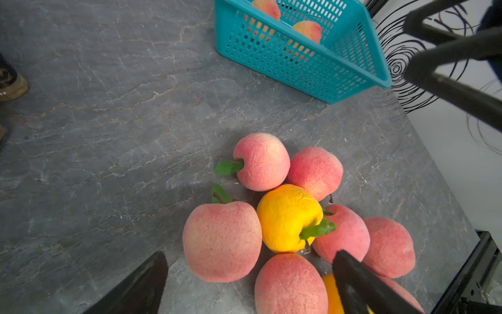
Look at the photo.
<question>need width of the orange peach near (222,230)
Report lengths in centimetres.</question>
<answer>Something like 7.4 cm.</answer>
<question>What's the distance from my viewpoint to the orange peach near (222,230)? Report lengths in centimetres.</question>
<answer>Somewhere near 15.5 cm.</answer>
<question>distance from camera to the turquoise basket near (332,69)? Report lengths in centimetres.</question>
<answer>It's about 30.4 cm away.</answer>
